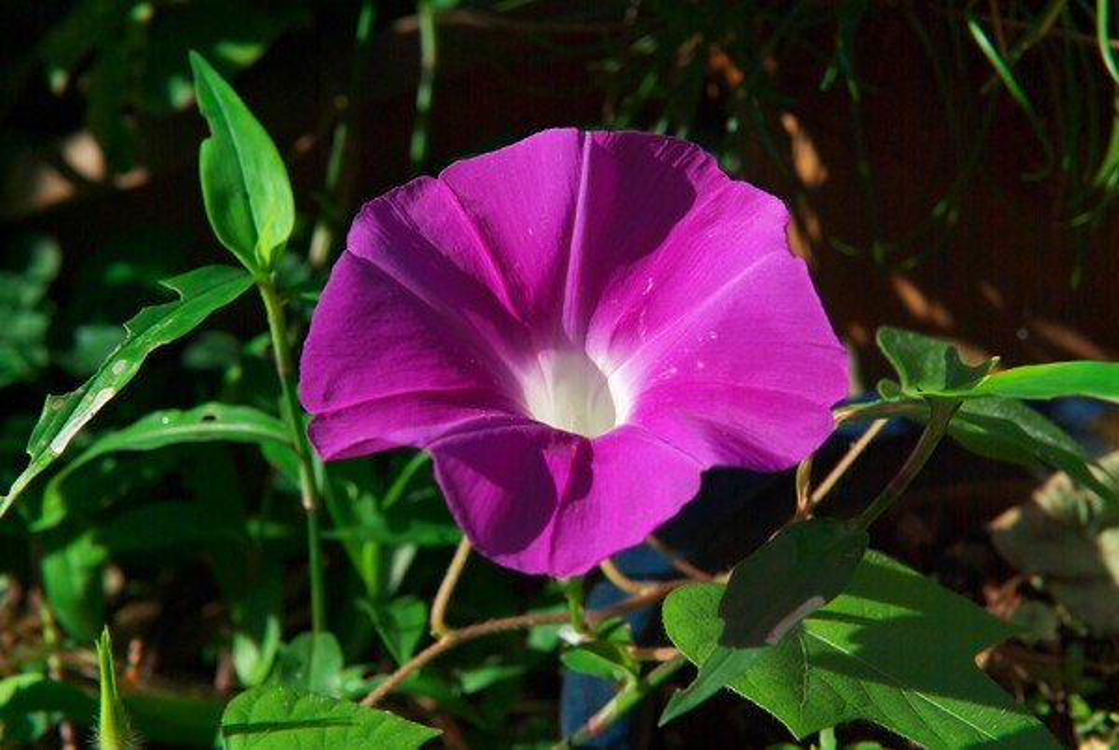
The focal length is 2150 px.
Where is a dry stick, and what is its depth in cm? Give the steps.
Position in the image: (510, 624)
Edges: (360, 702), (685, 579)
Span in the image = sqrt((685 - 360)^2 + (702 - 579)^2) = 347 px
Physical span: about 5.0 cm
Distance = focal length * physical span / span in the image = 2150 * 5.0 / 347 = 31.0 cm
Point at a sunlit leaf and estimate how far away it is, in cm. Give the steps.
Position in the image: (241, 176)
Edges: (198, 55), (269, 271)
Span in the image = sqrt((269 - 198)^2 + (271 - 55)^2) = 227 px
Physical span: about 3.3 cm
Distance = focal length * physical span / span in the image = 2150 * 3.3 / 227 = 31.3 cm
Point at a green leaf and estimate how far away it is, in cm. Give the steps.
Position in the image: (176, 433)
Edges: (47, 486), (276, 418)
Span in the image = sqrt((276 - 47)^2 + (486 - 418)^2) = 239 px
Physical span: about 3.8 cm
Distance = focal length * physical span / span in the image = 2150 * 3.8 / 239 = 34.2 cm
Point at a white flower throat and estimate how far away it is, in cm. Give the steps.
Position in the image: (571, 394)
Edges: (528, 370), (618, 420)
Span in the image = sqrt((618 - 528)^2 + (420 - 370)^2) = 103 px
Physical span: about 1.4 cm
Distance = focal length * physical span / span in the image = 2150 * 1.4 / 103 = 29.2 cm
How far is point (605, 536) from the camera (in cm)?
24.9
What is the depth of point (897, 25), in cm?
37.3
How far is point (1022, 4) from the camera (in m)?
0.360
